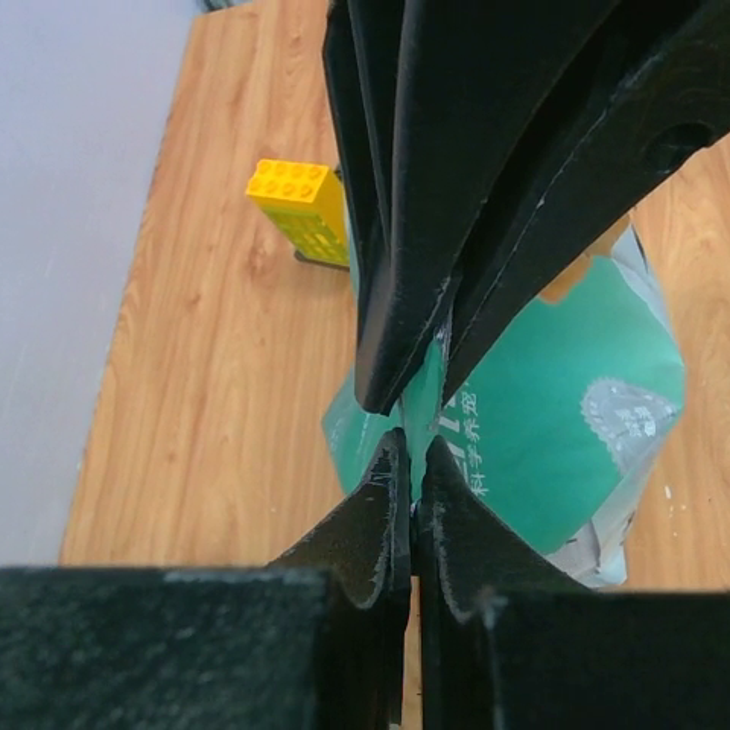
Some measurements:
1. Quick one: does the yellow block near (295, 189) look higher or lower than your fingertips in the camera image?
The yellow block near (295, 189) is higher in the camera image.
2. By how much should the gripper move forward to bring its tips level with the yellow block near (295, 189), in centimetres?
About 32.3 centimetres along the axis.
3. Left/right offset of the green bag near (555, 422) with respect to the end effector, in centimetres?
Estimate: 4.4 centimetres right.
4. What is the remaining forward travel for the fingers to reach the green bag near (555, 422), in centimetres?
3.9 centimetres along the approach axis.
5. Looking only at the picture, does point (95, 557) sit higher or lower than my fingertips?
Point (95, 557) is lower in the picture.
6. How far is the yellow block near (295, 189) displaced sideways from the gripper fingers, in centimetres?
Should be 9.2 centimetres left.
